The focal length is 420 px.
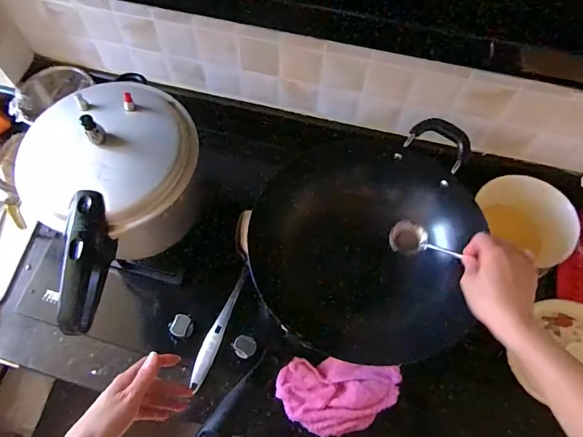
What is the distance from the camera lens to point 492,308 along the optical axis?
0.505m

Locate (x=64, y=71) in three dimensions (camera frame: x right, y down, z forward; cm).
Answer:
(-48.2, -30.9, 87.4)

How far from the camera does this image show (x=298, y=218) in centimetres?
76.0

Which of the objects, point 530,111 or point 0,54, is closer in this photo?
point 530,111

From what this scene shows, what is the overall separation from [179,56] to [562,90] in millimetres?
635

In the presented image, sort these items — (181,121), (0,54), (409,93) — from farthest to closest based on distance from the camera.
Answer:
(0,54) > (409,93) > (181,121)

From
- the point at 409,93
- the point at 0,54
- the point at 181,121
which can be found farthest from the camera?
the point at 0,54

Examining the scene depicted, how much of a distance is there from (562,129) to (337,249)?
16.11 inches

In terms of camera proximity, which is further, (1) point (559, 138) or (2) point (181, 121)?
(1) point (559, 138)

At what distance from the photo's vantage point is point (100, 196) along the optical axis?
0.560 m

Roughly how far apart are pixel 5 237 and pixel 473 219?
85.1cm

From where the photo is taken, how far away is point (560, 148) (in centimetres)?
74.6

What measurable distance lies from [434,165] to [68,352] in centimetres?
72.2

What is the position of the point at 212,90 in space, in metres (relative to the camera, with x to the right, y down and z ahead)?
(-0.160, -0.250, 0.832)

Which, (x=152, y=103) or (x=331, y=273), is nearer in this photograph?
(x=152, y=103)

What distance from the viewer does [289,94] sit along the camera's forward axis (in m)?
0.799

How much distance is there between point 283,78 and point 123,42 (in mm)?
309

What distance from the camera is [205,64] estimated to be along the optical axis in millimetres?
785

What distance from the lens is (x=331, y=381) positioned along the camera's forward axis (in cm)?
66.3

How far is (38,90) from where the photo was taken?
0.850m

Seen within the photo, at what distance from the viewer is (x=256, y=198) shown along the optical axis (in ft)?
2.557

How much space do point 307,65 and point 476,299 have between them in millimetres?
463

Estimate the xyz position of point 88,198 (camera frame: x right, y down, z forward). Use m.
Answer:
(-0.277, -0.025, 0.552)
